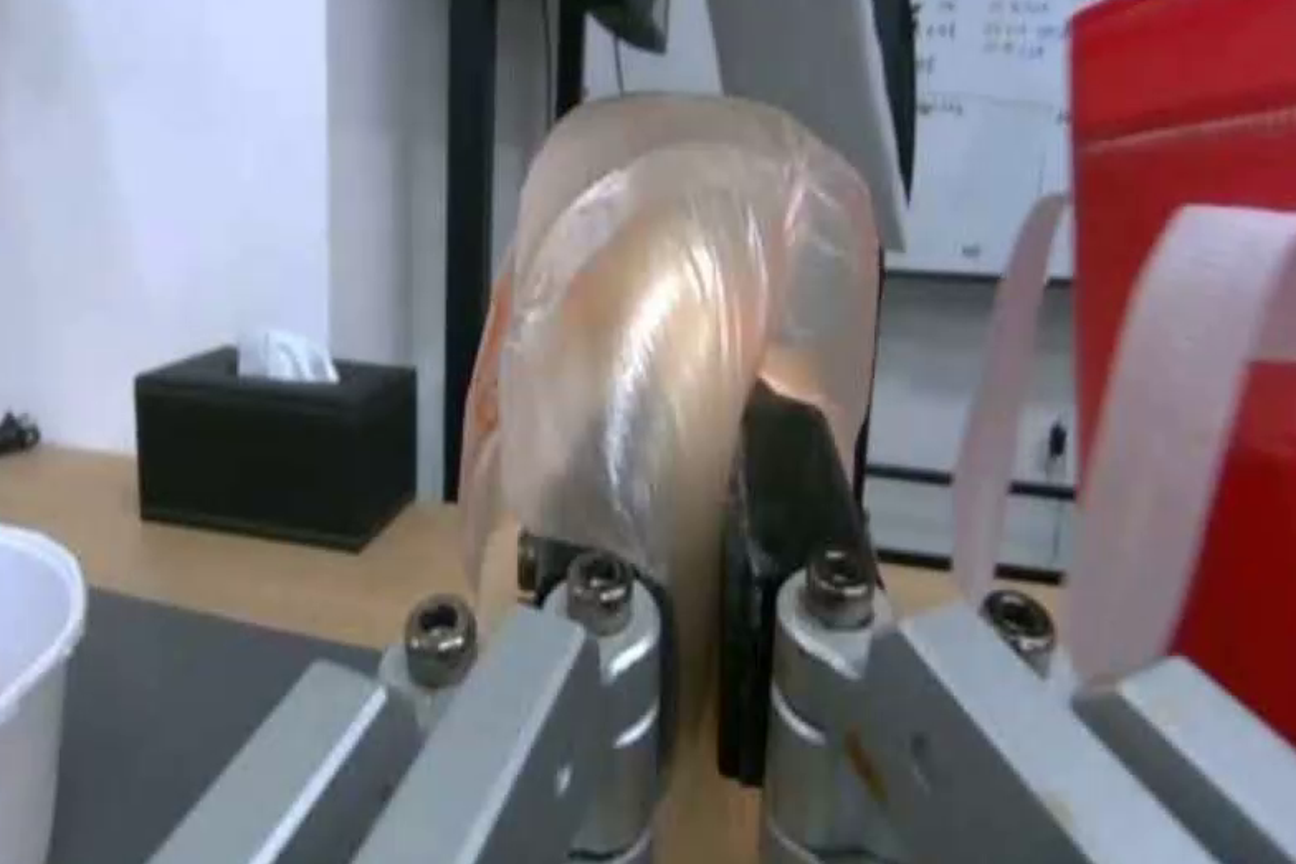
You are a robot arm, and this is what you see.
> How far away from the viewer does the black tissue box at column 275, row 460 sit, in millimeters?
647 millimeters
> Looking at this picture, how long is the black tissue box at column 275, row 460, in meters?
0.23 meters
